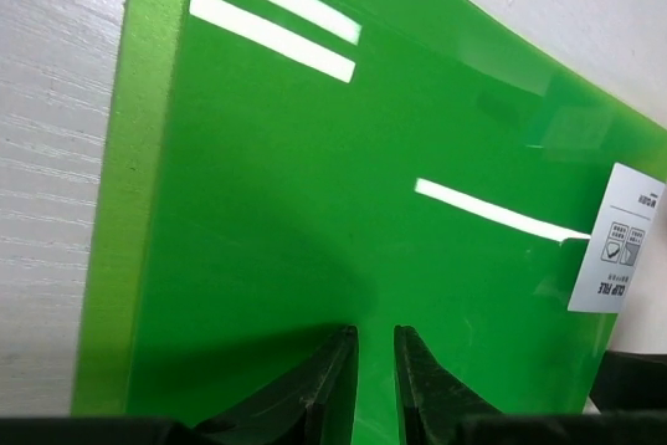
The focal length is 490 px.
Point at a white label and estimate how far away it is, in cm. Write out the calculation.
Location: (632, 193)
Opposite edges: (591, 311), (640, 173)
Size in pixels = √((640 - 591)² + (311 - 173)²) = 146 px
Physical size ≈ 7.6 cm
Depth = focal length · physical size / size in pixels = 490 · 7.6 / 146 = 25.5 cm
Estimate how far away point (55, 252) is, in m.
0.092
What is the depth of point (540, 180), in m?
0.195
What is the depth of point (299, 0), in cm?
10.9
